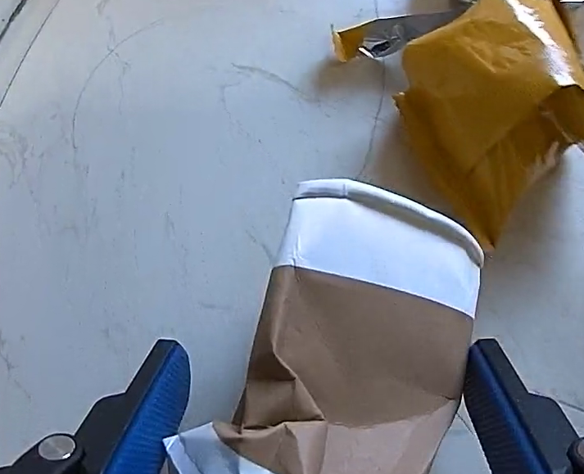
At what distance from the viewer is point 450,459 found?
0.130 meters

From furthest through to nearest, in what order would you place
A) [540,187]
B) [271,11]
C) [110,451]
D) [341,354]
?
[271,11]
[540,187]
[341,354]
[110,451]

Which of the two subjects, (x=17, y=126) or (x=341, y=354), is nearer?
(x=341, y=354)

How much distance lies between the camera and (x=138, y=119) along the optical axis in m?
0.161

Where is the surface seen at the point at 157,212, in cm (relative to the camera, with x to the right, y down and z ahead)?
(-4.1, -0.7, 15.2)

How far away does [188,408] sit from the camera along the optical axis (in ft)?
0.441

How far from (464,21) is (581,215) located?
0.255ft

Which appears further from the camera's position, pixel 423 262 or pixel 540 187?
pixel 540 187

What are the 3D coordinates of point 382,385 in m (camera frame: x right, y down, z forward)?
(0.018, 0.030, 0.099)

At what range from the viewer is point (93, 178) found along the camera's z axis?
15.5cm

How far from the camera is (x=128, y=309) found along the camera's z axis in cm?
14.3

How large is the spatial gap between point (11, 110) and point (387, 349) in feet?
0.507

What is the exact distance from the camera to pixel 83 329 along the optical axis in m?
0.140

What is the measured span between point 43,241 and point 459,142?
13.1 centimetres

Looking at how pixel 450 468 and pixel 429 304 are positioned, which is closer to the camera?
pixel 429 304

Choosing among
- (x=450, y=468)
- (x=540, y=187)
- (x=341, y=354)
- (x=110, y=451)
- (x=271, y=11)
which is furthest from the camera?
(x=271, y=11)

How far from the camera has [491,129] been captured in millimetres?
129

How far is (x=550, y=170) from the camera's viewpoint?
0.519 ft

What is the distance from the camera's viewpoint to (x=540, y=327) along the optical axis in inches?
5.58

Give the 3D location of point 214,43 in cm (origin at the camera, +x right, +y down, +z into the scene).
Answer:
(-2.9, -6.9, 17.2)

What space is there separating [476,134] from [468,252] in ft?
0.122

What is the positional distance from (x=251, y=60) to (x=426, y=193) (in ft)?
0.248

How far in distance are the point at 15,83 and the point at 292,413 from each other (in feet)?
0.520
